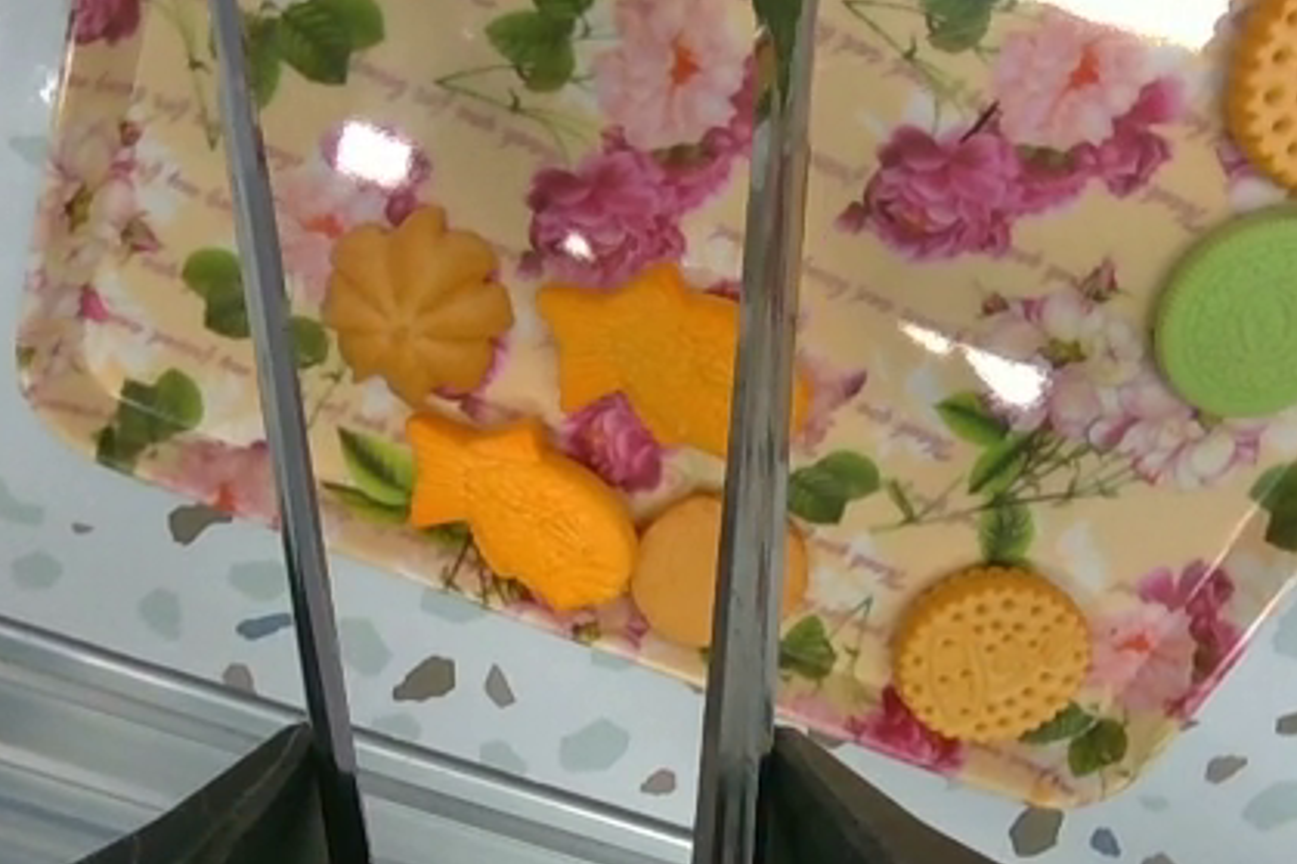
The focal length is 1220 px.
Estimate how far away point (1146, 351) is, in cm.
27.0
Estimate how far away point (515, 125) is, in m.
0.26
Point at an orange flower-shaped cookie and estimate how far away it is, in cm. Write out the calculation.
Location: (416, 305)
Edge pixels: (390, 227), (443, 389)
Size in the image = √((443 − 390)² + (389 − 227)²) = 170 px
Real size ≈ 3.7 cm
Distance = focal length × real size / size in the image = 1220 × 3.7 / 170 = 26.6 cm
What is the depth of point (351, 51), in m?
0.25
